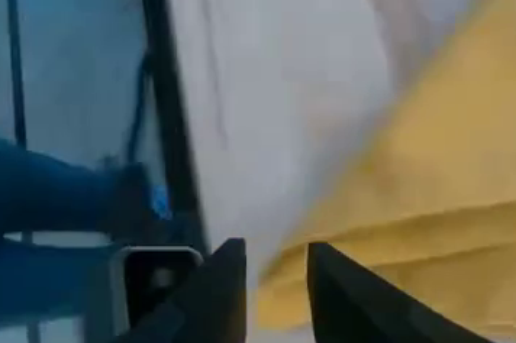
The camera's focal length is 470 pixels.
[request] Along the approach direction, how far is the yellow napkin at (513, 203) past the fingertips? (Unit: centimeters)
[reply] The yellow napkin at (513, 203): 3.3 centimeters.
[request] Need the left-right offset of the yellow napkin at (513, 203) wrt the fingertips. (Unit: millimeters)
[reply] Around 73 millimeters to the right.
